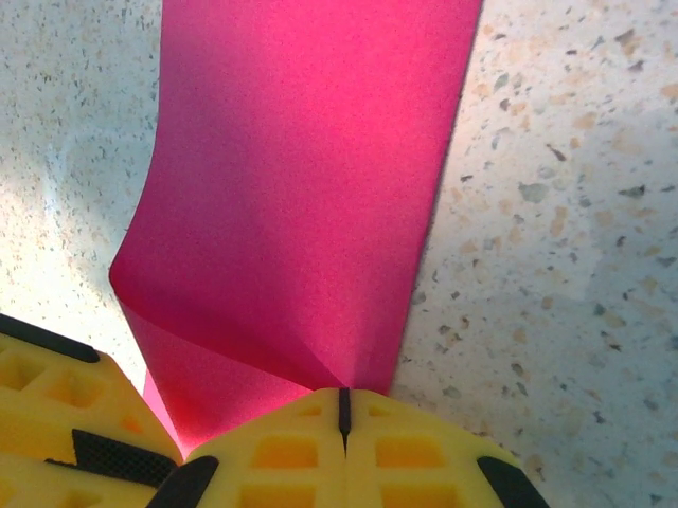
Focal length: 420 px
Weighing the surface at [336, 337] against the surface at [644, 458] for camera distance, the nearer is the surface at [644, 458].
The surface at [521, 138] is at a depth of 0.071 metres.
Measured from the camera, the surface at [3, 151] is 0.205 metres away.
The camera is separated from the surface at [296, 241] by 0.102 metres.
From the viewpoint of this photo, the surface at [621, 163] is 0.064 metres away.
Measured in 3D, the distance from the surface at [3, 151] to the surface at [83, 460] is 0.196 metres.
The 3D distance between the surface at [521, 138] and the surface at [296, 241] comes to 0.055 metres.
